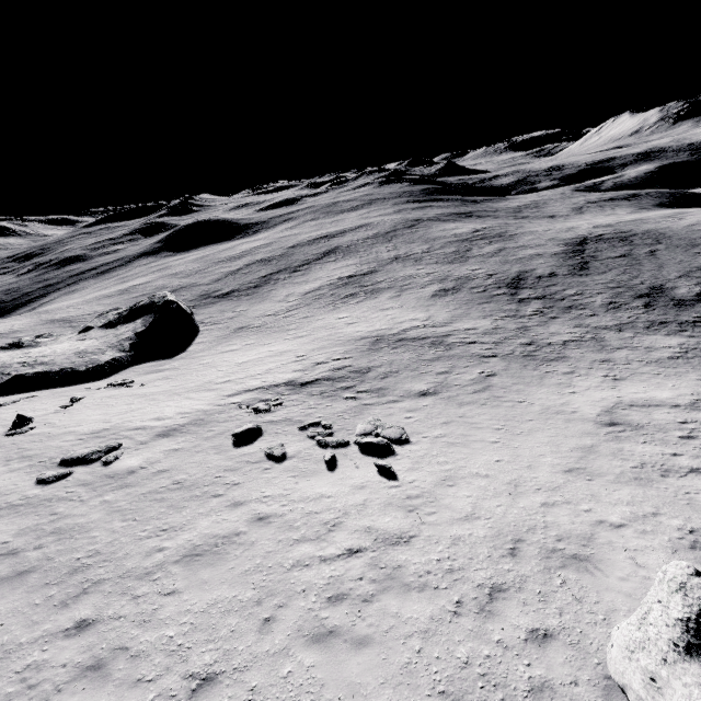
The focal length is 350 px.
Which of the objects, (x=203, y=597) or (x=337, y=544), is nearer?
(x=203, y=597)

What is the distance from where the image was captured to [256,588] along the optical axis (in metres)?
7.92

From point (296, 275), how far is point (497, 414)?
5152 cm

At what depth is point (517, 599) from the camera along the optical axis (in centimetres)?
729

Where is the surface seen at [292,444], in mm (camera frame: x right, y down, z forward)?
(-2383, 3880, 14523)

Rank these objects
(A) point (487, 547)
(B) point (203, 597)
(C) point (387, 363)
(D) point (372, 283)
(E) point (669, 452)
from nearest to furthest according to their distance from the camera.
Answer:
(B) point (203, 597) → (A) point (487, 547) → (E) point (669, 452) → (C) point (387, 363) → (D) point (372, 283)

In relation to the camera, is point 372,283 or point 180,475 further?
point 372,283

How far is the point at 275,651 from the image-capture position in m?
6.63

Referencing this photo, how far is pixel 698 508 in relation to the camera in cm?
984

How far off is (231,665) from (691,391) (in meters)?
22.6

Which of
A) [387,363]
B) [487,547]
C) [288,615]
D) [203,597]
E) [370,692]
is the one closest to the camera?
[370,692]

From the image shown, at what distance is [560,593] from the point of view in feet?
24.3

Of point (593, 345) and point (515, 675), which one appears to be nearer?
point (515, 675)

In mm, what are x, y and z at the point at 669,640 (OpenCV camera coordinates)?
(4309, 3910, 4730)

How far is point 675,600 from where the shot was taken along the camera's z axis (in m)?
4.85

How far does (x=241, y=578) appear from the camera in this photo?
8.20m

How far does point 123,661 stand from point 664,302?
39.9 m

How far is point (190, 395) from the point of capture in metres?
21.2

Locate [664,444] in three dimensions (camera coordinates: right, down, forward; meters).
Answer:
(11.83, 3.53, 13.22)

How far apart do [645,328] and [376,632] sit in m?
30.2

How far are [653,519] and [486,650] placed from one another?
256 inches

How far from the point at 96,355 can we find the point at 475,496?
117 ft

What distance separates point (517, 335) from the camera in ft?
85.5
